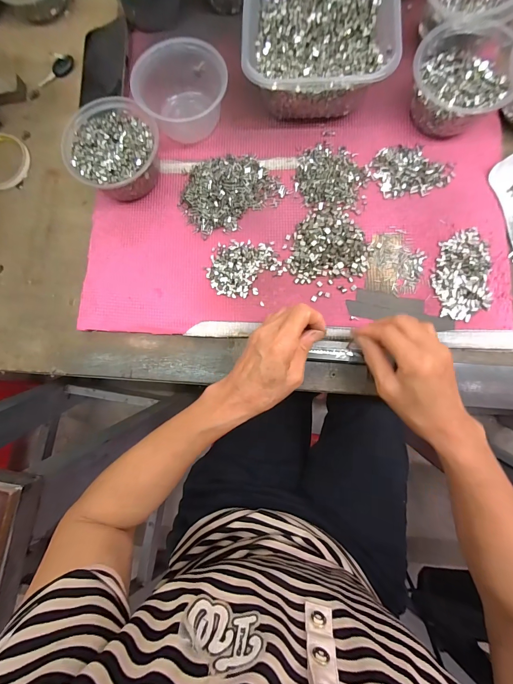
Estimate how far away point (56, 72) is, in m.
0.452
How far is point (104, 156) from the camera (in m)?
0.361
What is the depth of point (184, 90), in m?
0.355
